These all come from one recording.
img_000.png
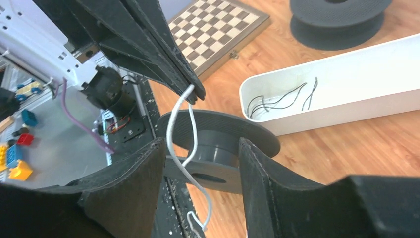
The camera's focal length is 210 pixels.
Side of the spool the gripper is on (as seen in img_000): left
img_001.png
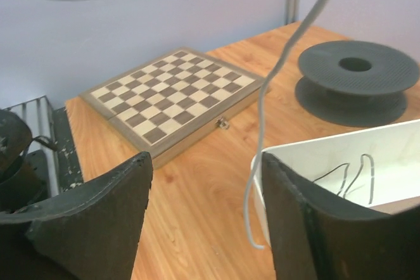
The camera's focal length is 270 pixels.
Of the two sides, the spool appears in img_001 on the right.
